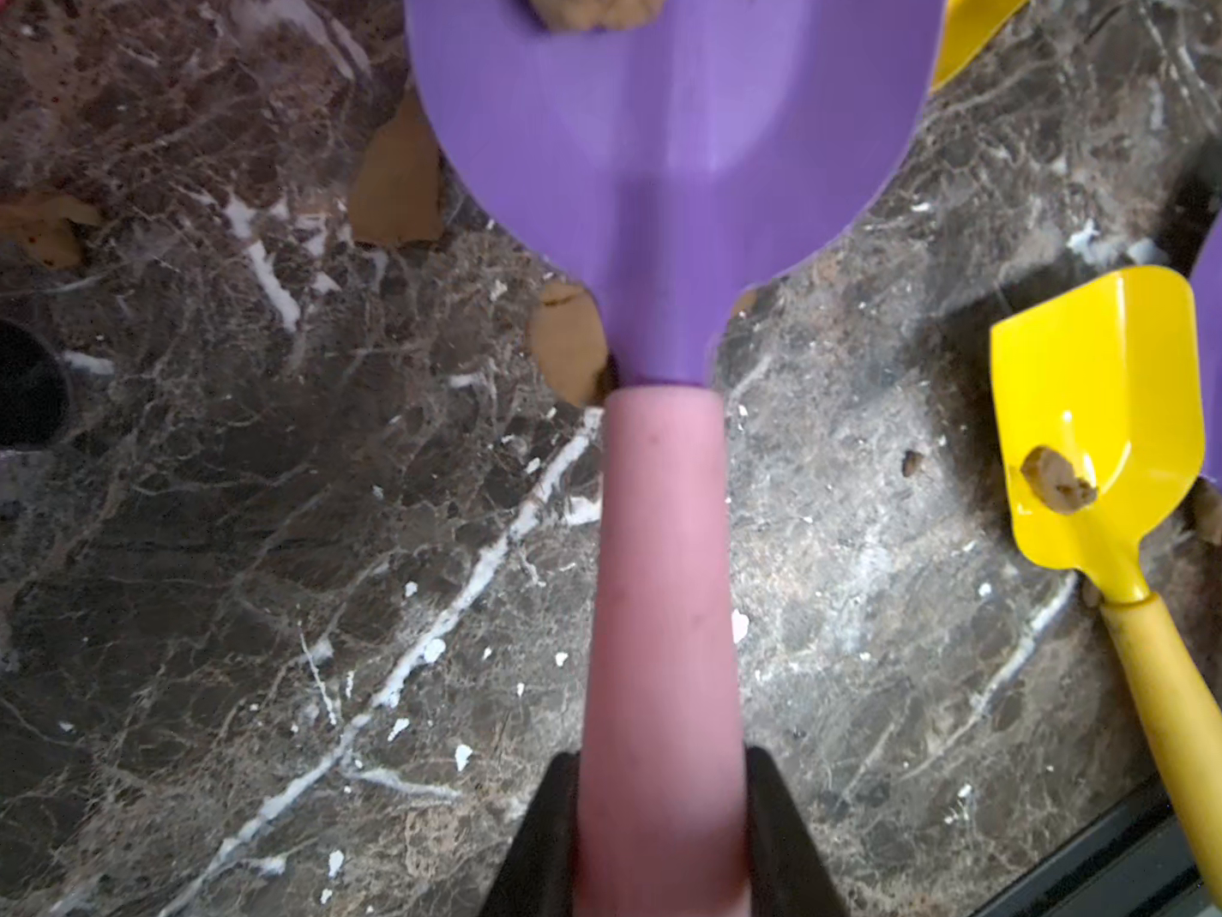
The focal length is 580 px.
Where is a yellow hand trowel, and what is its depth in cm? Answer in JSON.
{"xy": [1093, 358], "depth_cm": 18.8}
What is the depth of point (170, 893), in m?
0.191
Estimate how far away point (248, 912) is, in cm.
19.4
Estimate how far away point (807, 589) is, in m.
0.199
